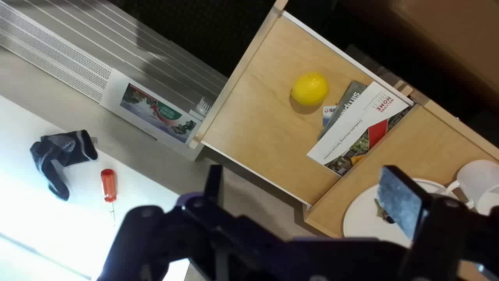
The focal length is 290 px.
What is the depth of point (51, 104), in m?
0.70
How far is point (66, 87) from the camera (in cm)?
79.5
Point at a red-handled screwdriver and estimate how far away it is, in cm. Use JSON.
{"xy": [108, 185], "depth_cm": 65.7}
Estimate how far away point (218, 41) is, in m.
1.31
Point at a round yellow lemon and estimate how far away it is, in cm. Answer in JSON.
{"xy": [310, 89], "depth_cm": 57.0}
